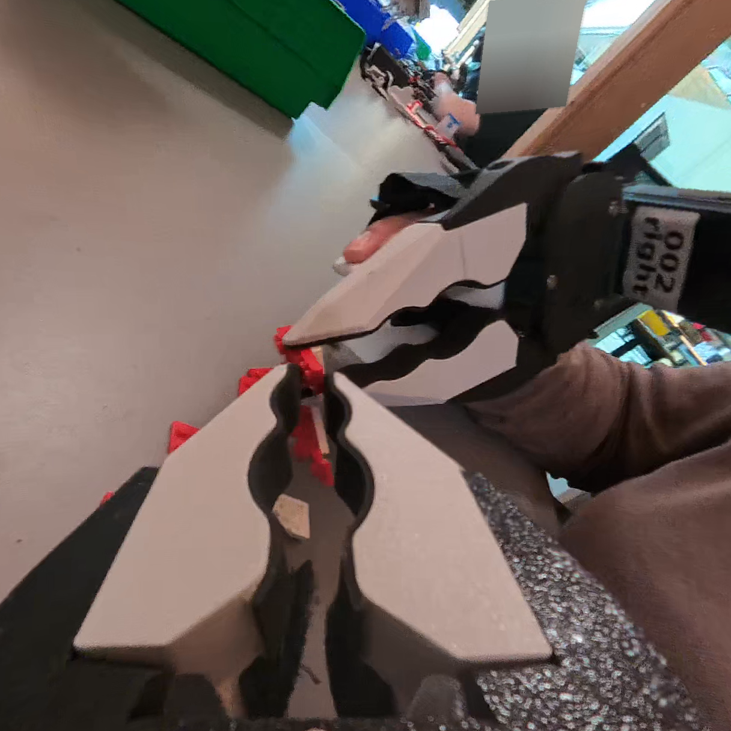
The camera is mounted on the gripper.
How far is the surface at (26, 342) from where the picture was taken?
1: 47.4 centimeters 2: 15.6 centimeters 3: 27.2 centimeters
2
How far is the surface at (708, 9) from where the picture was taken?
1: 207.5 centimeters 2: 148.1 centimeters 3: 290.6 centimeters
2
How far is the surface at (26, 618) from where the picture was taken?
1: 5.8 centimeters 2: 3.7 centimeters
1
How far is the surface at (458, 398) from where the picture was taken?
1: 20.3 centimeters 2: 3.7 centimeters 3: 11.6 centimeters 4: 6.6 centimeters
1
